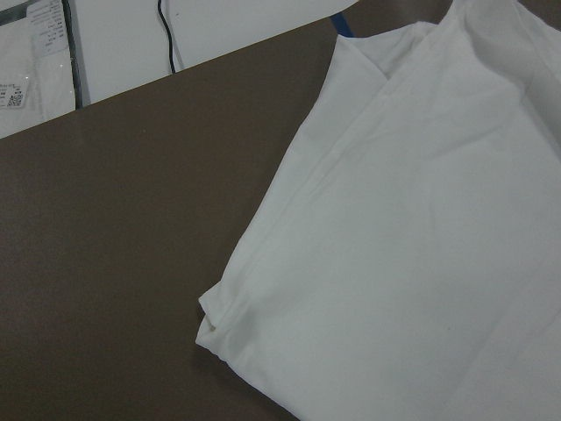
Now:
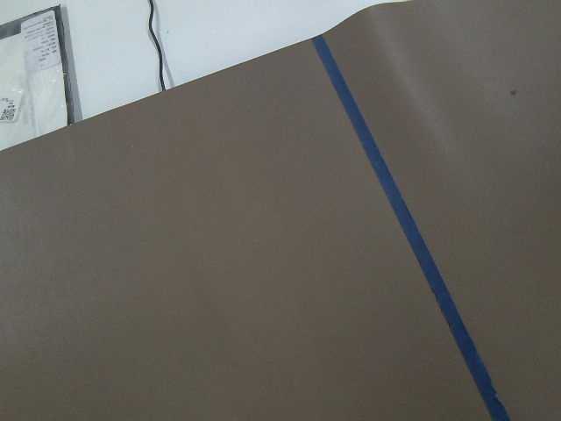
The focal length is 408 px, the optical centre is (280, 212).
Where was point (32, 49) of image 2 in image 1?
[39, 34]
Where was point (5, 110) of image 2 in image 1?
[12, 97]
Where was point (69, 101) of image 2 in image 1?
[77, 86]
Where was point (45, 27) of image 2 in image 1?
[51, 11]
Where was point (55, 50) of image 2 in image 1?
[62, 34]
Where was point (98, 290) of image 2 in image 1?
[111, 279]
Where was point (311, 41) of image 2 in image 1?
[330, 19]
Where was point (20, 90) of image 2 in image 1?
[27, 76]
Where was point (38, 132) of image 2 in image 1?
[45, 118]
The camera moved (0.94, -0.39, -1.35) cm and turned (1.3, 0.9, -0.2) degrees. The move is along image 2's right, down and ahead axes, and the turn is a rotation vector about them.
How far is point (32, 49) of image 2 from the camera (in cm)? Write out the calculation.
In image 1: (39, 34)
Lens distortion: small
With the camera's turn undone = (39, 34) rotated by (-1.3, -0.9, 0.2) degrees = (33, 42)
Disparity in y = 42 - 49 = -7 px, too small to triangulate
Estimated depth ~ 51.7 cm
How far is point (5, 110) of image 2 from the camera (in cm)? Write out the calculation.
In image 1: (12, 97)
Lens distortion: small
With the camera's turn undone = (12, 97) rotated by (-1.3, -0.9, 0.2) degrees = (5, 105)
Disparity in y = 105 - 110 = -5 px, too small to triangulate
Estimated depth ~ 49.1 cm
